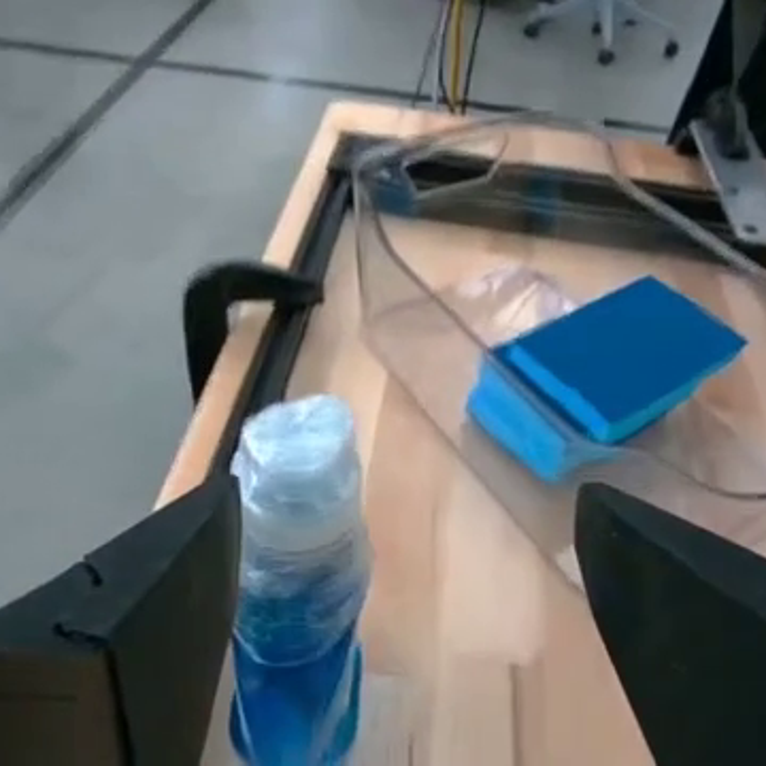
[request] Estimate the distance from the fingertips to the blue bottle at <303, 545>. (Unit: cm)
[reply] 5.5 cm.
